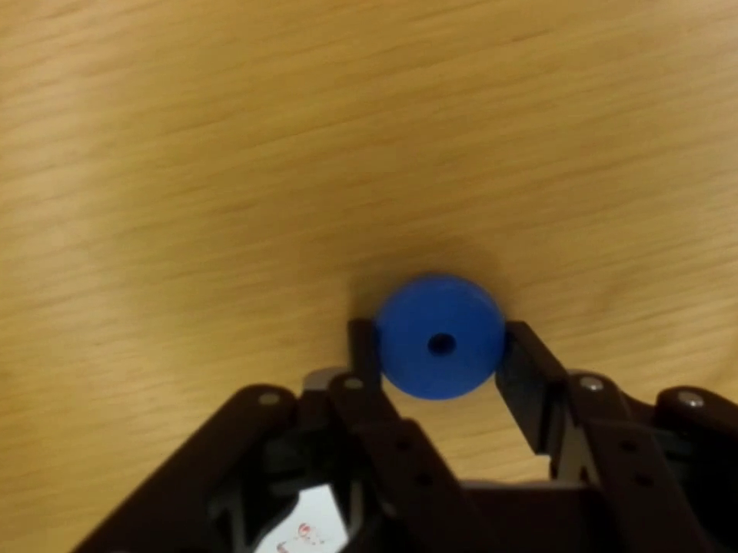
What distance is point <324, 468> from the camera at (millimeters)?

119 millimeters.

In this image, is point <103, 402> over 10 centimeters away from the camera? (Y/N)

Y.

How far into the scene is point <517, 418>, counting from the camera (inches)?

6.1 inches.

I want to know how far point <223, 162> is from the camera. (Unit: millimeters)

152 millimeters.

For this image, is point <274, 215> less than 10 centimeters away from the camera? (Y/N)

N.

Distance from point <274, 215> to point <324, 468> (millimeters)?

72 millimeters.

